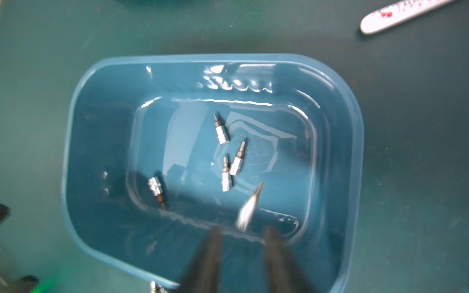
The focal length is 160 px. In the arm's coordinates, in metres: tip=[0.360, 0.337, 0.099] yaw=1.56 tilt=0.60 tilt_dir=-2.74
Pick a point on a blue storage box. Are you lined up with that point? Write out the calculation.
Blue storage box: at (145, 103)
Spot straight below the gripper: (262, 202)
Offset right in the image ≈ -0.146 m
Offset up in the image ≈ 0.108 m
Image right, in the arm's axes = (cos(yaw), sin(yaw)) = (cos(1.56), sin(1.56)) = (0.011, 1.000)
Image up, in the arm's axes = (-sin(yaw), cos(yaw)) = (-1.000, 0.011)
Move = offset right × image right + offset up × image up = -0.146 × (0.011, 1.000) + 0.108 × (-1.000, 0.011) = (-0.110, -0.145) m
Target = tip + move = (0.360, 0.337) + (-0.110, -0.145) = (0.250, 0.192) m
Length of the move = √((-0.110)² + (-0.145)²) = 0.182 m
Lined up (within 0.02 m)? 0.182 ≥ 0.02, so no
